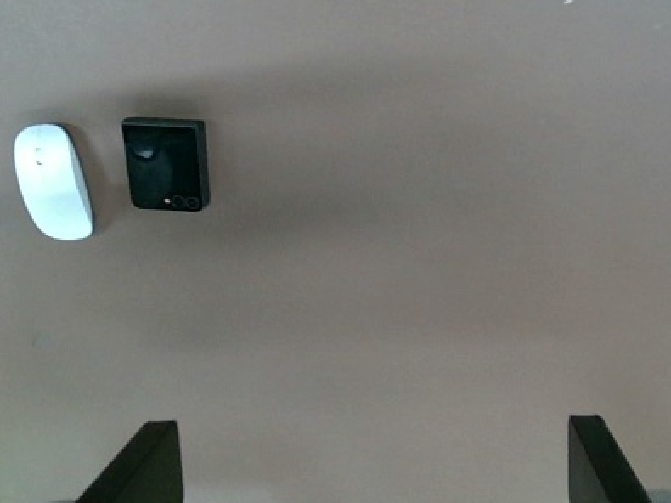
1. Could a parallel gripper set to 90 millimetres close around the white mouse? Yes or no?
Yes.
2. Length of the white mouse (longest side)?
109 millimetres.
3. Can you tell how far the white mouse is from the camera?
596 millimetres.
